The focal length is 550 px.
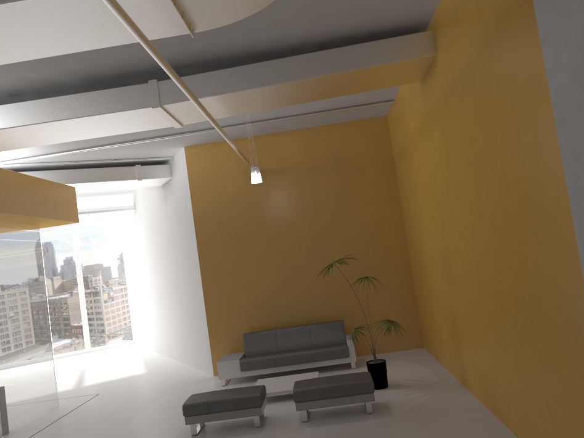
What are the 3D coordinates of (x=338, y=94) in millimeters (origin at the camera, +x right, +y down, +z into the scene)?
(614, -1637, 7161)

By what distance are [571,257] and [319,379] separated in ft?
14.0

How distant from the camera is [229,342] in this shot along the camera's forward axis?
10550 mm

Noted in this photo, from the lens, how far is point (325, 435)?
620cm

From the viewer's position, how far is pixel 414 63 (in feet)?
21.1

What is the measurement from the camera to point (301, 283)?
10.5 metres

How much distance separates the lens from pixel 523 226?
14.3 feet

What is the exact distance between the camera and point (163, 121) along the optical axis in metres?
7.06

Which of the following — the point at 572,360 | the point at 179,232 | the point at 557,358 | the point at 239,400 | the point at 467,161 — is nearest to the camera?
the point at 572,360

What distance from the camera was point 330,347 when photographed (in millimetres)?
9495

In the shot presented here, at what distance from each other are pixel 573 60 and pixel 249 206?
306 inches

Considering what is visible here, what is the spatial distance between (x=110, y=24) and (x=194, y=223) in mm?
6550

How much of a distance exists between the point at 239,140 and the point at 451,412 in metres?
6.50

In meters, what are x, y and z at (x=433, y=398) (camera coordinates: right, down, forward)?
(1.81, 2.30, 7.00)

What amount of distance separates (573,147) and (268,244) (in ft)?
24.9

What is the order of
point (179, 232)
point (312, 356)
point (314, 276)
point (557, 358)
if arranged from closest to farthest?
point (557, 358), point (312, 356), point (314, 276), point (179, 232)

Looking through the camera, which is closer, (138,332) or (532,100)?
(532,100)

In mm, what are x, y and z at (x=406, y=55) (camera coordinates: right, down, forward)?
(1316, -1878, 6265)

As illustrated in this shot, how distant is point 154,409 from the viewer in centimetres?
856

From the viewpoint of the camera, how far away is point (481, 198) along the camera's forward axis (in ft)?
17.5

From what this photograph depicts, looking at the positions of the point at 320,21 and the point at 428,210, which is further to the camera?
the point at 428,210

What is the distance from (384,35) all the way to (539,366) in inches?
160
